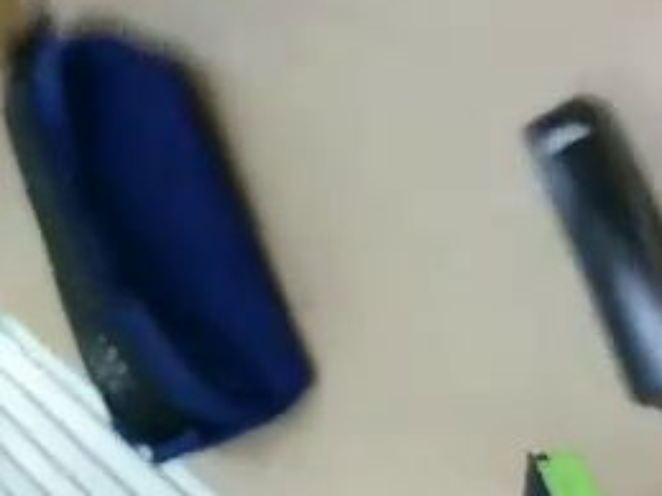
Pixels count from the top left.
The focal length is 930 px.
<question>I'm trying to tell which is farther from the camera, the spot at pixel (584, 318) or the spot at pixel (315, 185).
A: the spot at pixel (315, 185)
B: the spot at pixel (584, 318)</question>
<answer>A</answer>
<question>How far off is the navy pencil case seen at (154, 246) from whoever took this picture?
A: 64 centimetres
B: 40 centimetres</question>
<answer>B</answer>
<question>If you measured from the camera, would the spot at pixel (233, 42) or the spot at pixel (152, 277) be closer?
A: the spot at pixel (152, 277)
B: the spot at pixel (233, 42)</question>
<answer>A</answer>
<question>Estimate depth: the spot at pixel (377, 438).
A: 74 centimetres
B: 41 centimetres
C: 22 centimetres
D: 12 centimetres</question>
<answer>B</answer>
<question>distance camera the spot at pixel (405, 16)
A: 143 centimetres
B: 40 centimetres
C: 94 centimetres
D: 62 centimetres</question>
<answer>B</answer>
